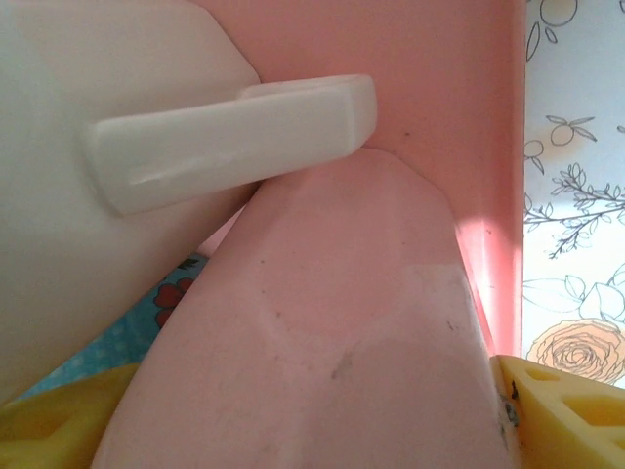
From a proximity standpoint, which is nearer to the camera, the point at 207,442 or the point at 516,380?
the point at 207,442

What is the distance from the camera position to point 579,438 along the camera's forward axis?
0.205ft

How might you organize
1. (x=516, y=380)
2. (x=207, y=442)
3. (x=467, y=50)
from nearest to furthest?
1. (x=207, y=442)
2. (x=516, y=380)
3. (x=467, y=50)

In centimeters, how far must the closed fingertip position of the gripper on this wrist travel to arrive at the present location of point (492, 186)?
8.4

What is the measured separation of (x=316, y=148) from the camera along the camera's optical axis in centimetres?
7.7

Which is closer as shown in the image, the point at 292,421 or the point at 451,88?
the point at 292,421

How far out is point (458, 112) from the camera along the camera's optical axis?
119mm

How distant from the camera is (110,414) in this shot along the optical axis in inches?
2.94

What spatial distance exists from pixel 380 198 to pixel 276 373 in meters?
0.05

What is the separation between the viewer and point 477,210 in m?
0.13

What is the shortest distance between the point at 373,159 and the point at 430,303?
5.9 centimetres

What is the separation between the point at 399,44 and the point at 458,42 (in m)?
0.02

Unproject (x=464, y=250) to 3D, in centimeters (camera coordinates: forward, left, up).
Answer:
(13.9, -5.4, -0.6)

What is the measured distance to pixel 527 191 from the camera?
12.9cm

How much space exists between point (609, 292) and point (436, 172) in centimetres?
8.2

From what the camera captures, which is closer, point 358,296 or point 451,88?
point 358,296

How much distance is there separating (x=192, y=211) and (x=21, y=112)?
0.112ft

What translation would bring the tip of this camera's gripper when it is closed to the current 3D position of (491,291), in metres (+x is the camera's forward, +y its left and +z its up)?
(0.050, -0.065, 0.014)

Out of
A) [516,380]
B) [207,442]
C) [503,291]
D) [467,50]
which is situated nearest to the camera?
[207,442]

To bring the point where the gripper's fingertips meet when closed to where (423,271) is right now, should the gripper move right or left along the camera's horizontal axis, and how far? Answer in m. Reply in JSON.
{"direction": "right", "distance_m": 0.021}

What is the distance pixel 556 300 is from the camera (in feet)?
0.47

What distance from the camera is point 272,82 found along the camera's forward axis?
12.3 cm

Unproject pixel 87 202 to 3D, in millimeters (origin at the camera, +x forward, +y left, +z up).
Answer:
(58, 35, 5)

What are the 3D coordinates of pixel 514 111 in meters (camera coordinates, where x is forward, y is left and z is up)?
(0.114, -0.060, 0.037)

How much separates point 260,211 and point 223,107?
0.03 meters

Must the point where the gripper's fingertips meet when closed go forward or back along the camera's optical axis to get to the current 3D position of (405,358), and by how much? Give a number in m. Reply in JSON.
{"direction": "back", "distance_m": 0.030}

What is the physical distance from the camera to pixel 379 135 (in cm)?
12.6
